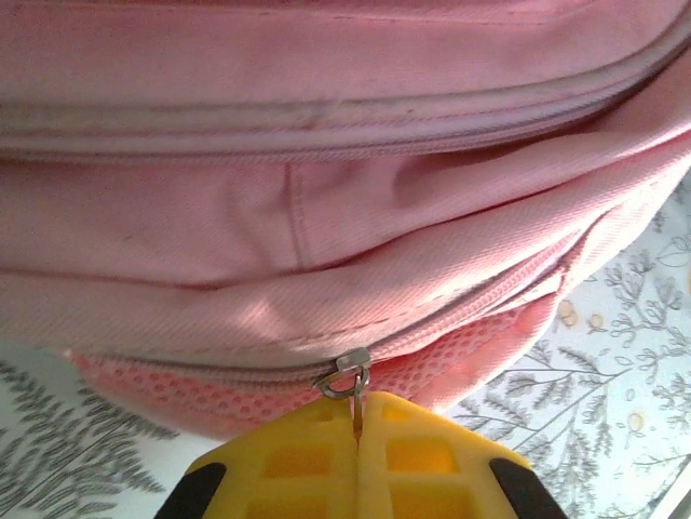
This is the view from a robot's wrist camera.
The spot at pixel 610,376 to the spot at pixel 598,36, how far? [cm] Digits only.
17.0
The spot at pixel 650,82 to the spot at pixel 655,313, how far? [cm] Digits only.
15.7
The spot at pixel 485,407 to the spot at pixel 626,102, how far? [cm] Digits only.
13.4
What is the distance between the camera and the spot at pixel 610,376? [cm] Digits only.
21.2
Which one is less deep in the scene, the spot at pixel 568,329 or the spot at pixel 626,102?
spot at pixel 626,102
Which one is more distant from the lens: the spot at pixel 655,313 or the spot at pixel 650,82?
spot at pixel 655,313
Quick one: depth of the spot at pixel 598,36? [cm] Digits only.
10.9
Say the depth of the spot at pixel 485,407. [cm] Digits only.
19.0
